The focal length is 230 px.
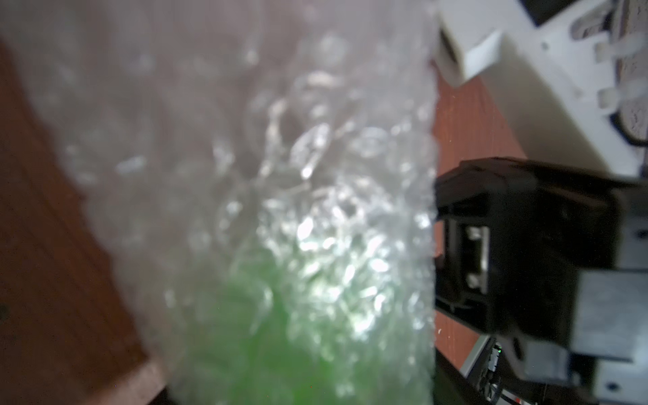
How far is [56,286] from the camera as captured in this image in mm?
74

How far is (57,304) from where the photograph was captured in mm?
75

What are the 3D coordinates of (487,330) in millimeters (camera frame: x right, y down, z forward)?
(89, 61, 120)

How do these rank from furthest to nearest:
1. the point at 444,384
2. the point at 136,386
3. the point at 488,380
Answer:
the point at 488,380
the point at 136,386
the point at 444,384

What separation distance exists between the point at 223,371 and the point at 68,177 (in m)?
0.080

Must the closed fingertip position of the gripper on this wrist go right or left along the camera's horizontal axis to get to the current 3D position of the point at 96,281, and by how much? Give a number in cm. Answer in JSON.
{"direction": "left", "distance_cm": 7.9}

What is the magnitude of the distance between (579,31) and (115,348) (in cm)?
18.8

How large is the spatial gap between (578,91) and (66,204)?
17.1cm

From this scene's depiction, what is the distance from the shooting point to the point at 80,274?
0.078m

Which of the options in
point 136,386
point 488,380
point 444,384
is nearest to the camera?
point 444,384

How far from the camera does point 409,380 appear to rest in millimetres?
69

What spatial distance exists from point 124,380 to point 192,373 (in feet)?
0.177

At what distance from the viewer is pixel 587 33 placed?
0.070 metres

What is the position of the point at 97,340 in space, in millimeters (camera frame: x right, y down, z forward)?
(-81, 45, 82)

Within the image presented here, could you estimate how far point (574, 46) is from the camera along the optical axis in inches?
2.80

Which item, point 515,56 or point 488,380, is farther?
point 488,380

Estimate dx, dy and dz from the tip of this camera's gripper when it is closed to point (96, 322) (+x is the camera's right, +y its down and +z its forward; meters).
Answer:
(-0.080, -0.012, -0.014)

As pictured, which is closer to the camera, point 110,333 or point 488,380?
point 110,333

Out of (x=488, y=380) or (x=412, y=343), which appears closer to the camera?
(x=412, y=343)

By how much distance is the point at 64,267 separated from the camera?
0.247 ft

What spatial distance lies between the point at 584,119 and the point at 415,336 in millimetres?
85

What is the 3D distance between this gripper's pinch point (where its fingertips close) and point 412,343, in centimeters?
4.0

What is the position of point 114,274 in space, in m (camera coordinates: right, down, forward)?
(-0.075, 0.023, 0.083)

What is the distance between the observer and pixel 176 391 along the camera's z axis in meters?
0.062

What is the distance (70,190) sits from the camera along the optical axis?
0.076m

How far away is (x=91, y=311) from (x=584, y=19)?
0.186 metres

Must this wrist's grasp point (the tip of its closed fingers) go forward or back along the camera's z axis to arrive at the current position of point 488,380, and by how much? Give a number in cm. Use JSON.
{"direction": "forward", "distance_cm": 29.6}
